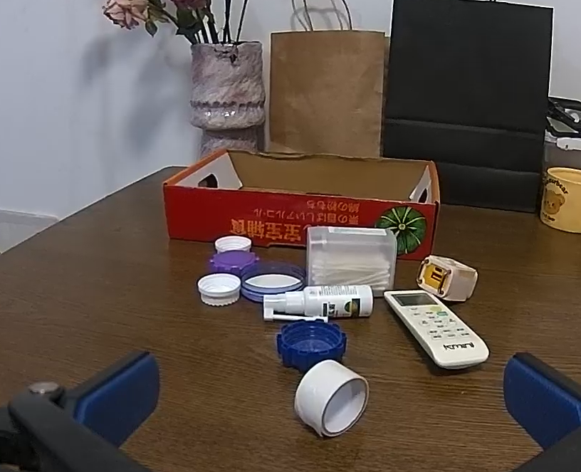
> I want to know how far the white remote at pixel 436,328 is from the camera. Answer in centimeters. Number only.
41.5
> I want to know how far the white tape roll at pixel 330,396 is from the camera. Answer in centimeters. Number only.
31.4
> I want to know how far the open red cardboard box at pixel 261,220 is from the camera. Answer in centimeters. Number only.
62.6
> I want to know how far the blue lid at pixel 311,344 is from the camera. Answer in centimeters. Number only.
42.2
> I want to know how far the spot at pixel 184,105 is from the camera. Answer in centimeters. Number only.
102.9
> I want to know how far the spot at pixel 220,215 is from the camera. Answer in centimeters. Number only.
63.6
